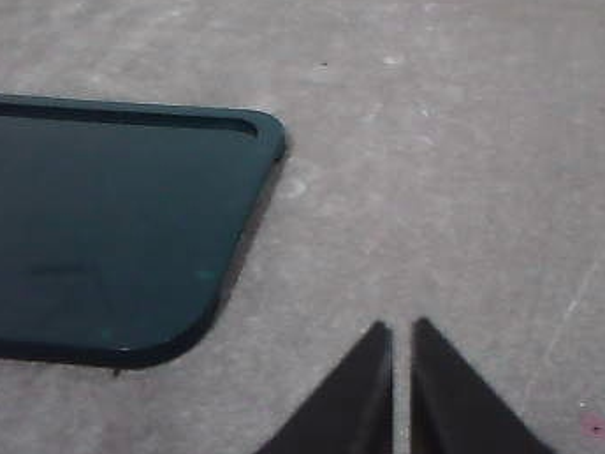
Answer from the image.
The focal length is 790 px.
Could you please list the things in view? A dark tray, a worn grey surface and the dark tips of a gripper are in view.
dist the spot at column 459, row 231 to the dark tray at column 14, row 220? Measure in cm. Round it. Say it as you would aloud. eighteen centimetres
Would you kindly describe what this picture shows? A dark, blue-green tray with rounded corners lies partly in view on a marked grey surface, with blurry dark gripper fingers in the foreground.
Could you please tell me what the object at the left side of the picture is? A dark tray with rounded corners
